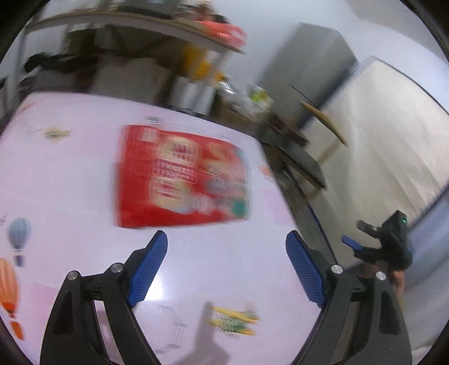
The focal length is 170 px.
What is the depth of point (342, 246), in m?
1.120
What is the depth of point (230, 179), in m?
0.277
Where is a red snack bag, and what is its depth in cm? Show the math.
Location: (176, 179)
Endpoints: (182, 132), (182, 225)
Size in pixels = 225 - 132 = 93 px
Actual size ~ 13.1 cm
Depth = focal length * actual size / size in pixels = 170 * 13.1 / 93 = 23.9 cm
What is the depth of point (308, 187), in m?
1.482
